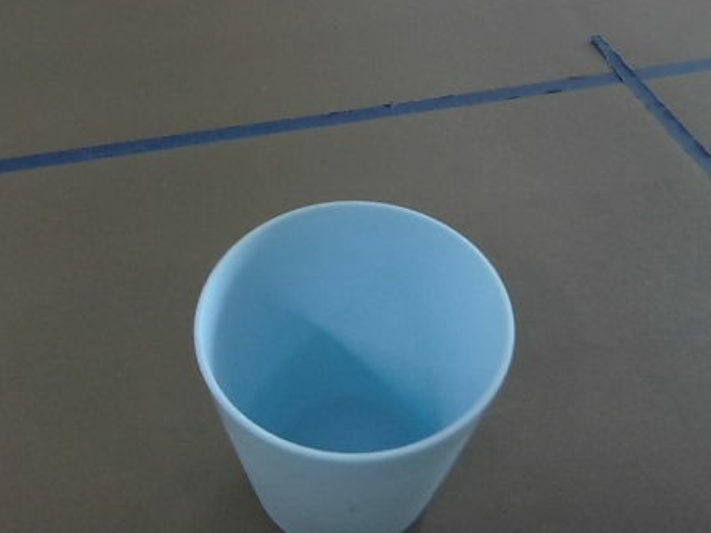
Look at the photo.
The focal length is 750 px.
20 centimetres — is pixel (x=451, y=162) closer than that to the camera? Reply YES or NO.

NO.

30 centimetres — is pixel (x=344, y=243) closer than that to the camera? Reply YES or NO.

YES.

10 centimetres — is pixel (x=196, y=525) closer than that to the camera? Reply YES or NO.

NO.

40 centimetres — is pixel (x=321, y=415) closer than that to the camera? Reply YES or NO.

YES.

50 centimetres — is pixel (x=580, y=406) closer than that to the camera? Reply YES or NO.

YES.

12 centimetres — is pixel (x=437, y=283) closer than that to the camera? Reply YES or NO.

NO.

